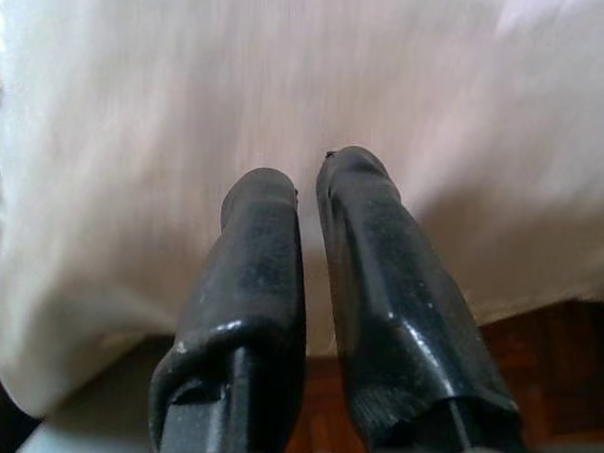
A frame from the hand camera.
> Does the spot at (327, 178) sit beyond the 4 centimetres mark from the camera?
yes
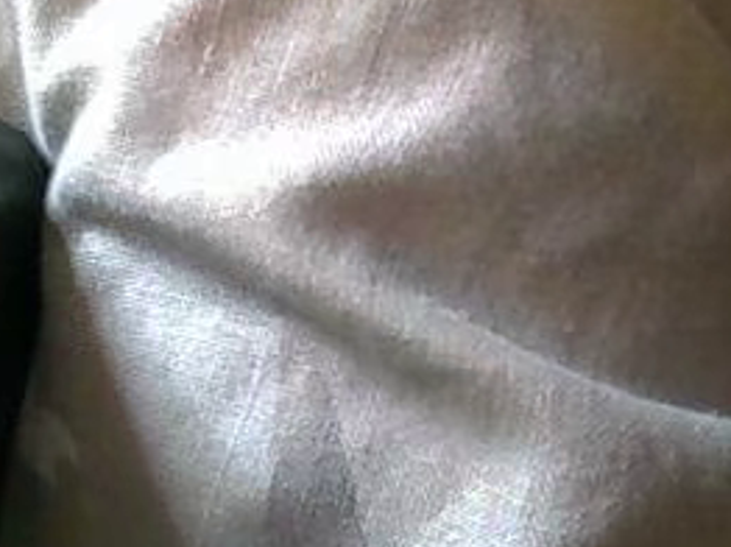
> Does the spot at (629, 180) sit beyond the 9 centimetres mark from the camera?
no
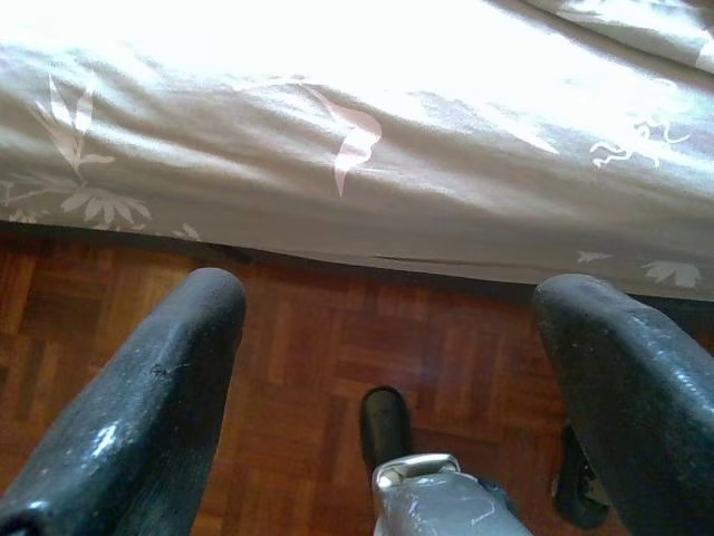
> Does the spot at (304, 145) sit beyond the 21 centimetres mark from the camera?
yes
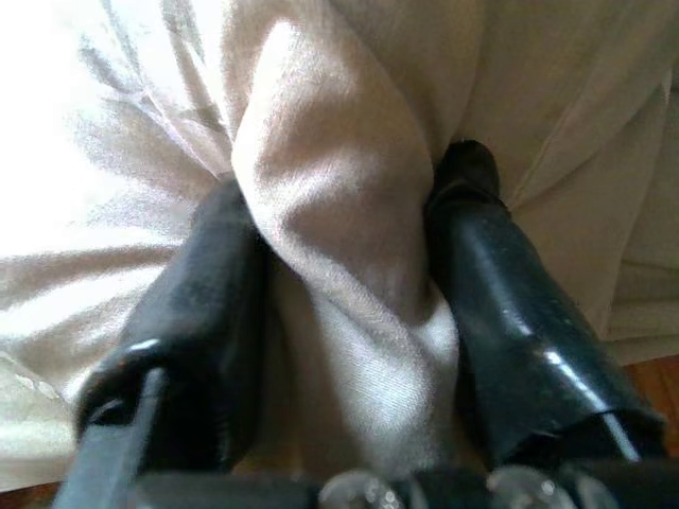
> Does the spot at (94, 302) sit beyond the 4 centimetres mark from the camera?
yes
